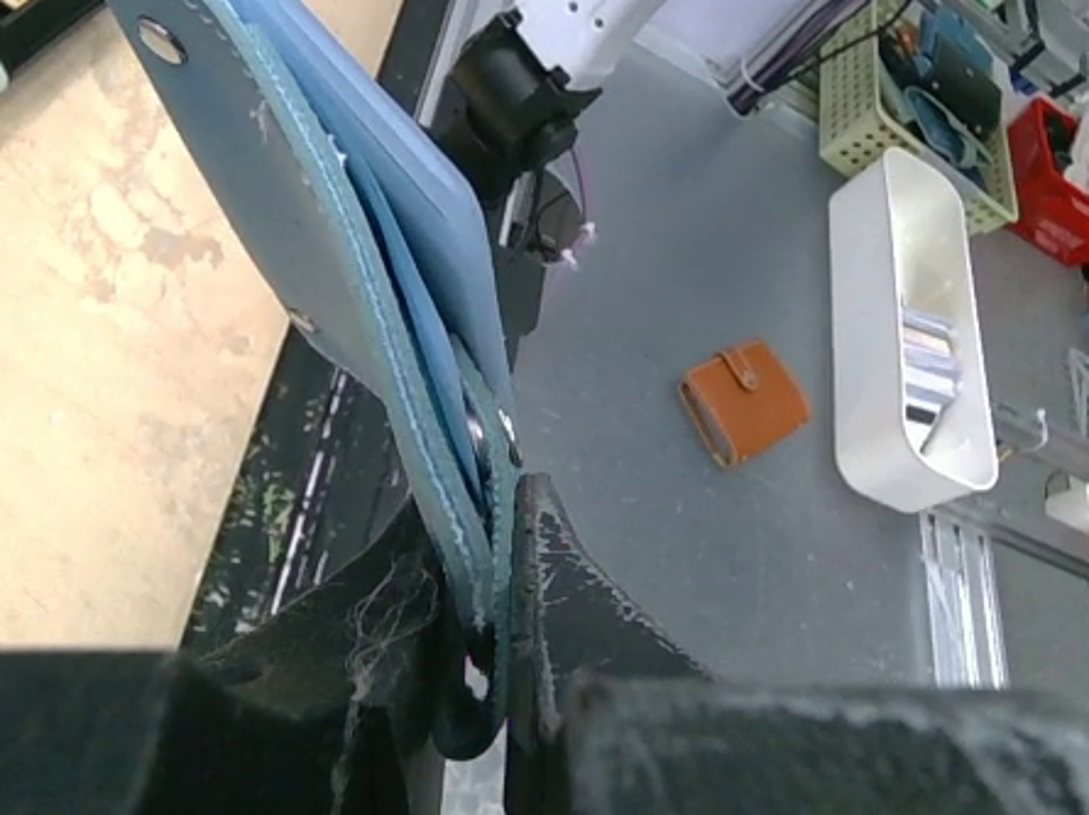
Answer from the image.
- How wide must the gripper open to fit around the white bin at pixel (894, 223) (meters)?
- 0.133m or so.
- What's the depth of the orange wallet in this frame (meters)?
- 0.725m from the camera.
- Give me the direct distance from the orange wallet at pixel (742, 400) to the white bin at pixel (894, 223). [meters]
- 0.240m or so.
